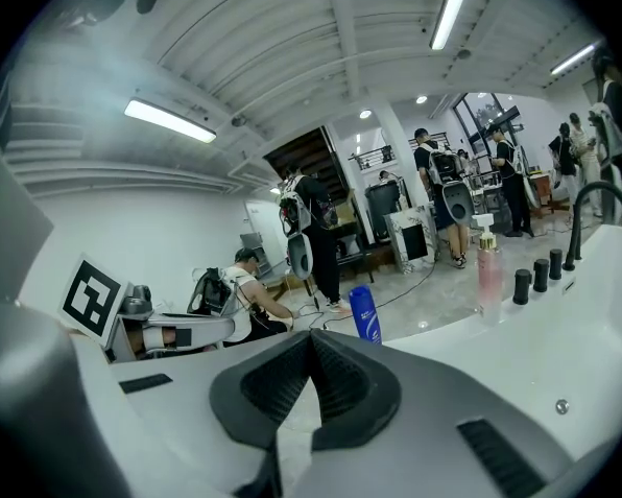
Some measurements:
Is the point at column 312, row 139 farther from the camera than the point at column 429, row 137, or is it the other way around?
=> point at column 312, row 139
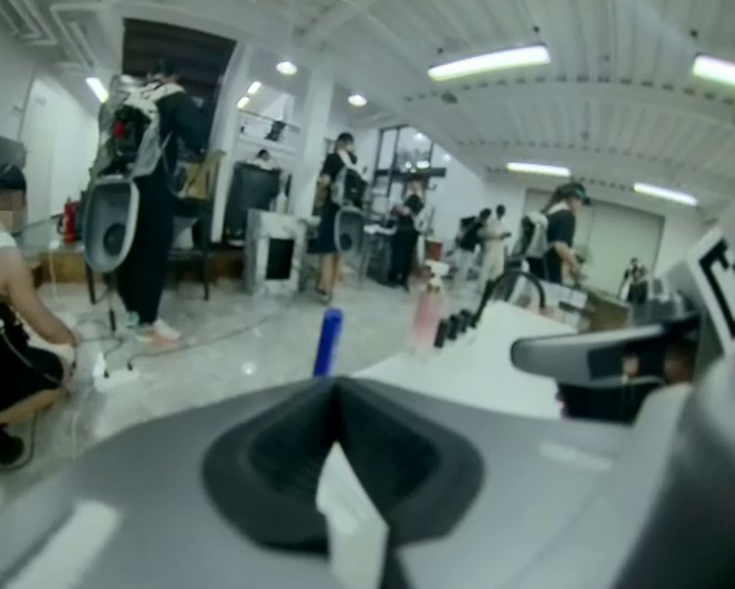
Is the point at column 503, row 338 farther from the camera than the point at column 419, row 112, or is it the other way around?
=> point at column 419, row 112
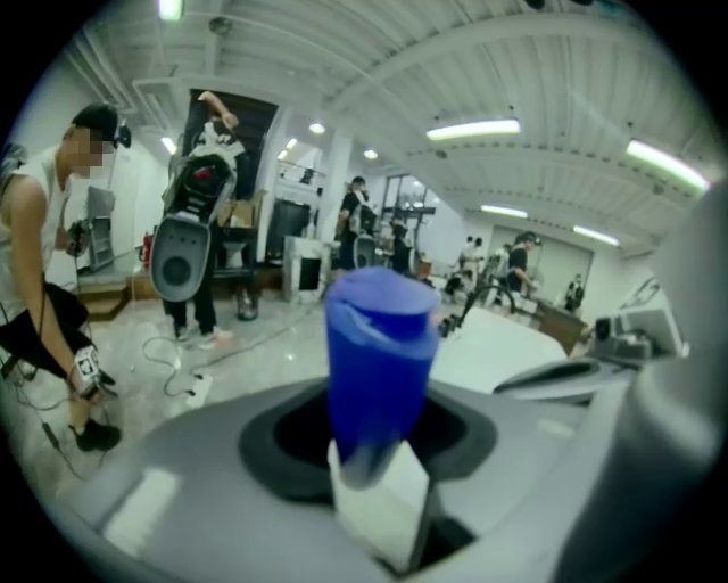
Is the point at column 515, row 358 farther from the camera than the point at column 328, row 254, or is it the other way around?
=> point at column 328, row 254
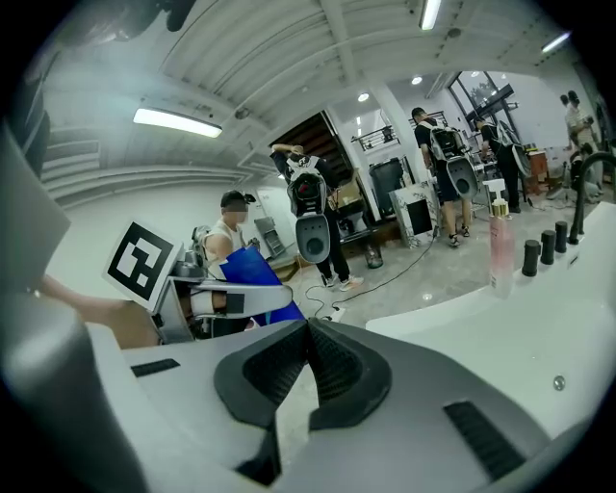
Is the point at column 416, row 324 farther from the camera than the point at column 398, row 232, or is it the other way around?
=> point at column 398, row 232
